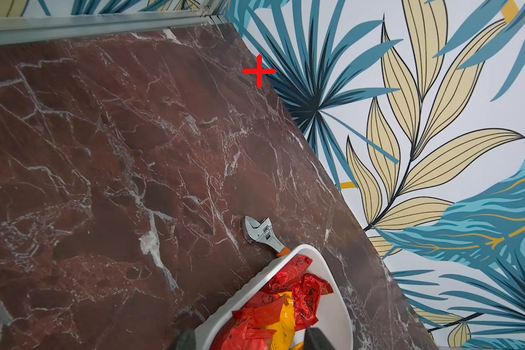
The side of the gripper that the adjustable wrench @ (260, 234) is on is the right.
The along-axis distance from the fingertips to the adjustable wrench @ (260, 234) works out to 23.6 centimeters.
